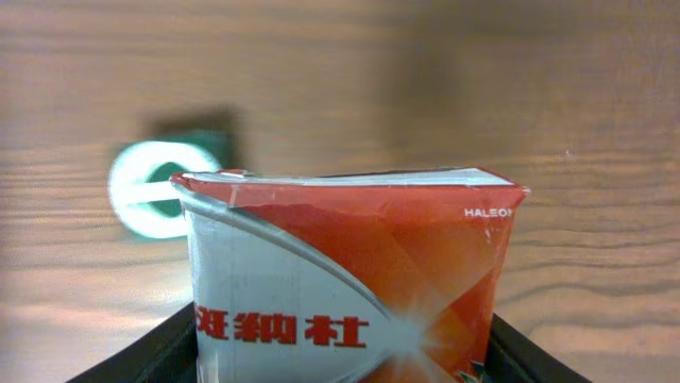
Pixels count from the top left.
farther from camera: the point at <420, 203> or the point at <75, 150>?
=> the point at <75, 150>
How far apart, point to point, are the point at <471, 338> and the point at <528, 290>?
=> 0.186m
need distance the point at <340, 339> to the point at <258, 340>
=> 0.016m
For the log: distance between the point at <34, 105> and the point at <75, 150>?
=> 0.043m
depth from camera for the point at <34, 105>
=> 0.242m
